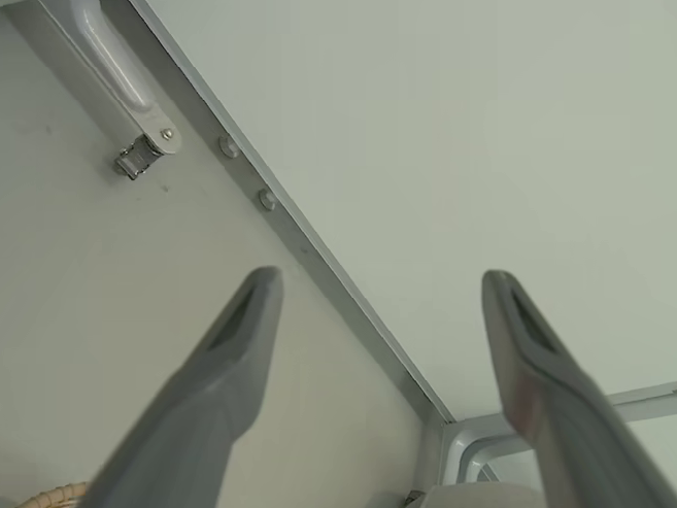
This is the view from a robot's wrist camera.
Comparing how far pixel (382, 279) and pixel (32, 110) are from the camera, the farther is pixel (382, 279).
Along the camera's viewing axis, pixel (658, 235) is 63.4 cm out.
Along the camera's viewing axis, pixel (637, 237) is 64.5 cm out.
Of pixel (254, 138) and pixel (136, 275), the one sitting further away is pixel (254, 138).
